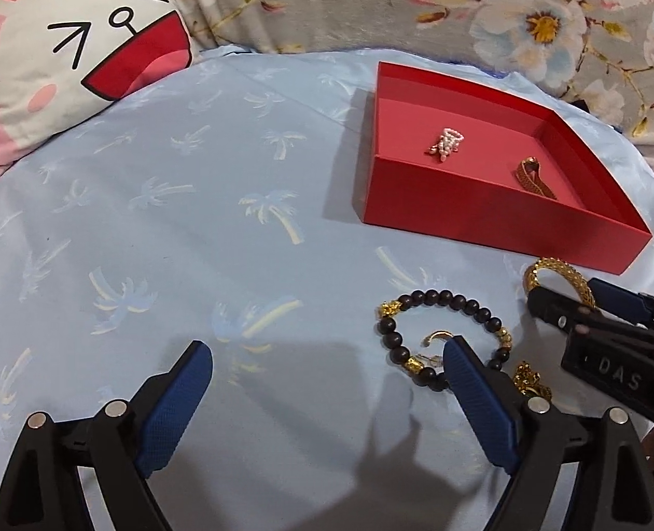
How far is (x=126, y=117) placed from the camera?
0.970 feet

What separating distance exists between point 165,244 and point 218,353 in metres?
0.081

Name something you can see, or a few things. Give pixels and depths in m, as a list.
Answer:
- pale blue palm-print cloth [143,237]: 0.178 m

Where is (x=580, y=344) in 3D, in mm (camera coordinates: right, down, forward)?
(101, 33, 95)

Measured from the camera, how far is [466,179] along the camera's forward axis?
0.530ft

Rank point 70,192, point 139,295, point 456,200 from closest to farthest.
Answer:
point 139,295, point 456,200, point 70,192

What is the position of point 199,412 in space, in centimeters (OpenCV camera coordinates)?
(-5.4, 6.3, 11.7)

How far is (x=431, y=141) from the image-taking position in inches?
11.18

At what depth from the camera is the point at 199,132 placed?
268 mm

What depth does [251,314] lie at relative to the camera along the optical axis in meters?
0.152

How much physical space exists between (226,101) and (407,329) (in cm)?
30.4

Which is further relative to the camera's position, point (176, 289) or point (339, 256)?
point (339, 256)

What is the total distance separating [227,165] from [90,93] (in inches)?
10.19

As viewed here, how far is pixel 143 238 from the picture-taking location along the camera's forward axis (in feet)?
0.579

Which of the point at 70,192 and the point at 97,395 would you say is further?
the point at 70,192

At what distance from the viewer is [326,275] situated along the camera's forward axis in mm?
172

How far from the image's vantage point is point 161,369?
127mm

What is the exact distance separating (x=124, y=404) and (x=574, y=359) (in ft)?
0.515
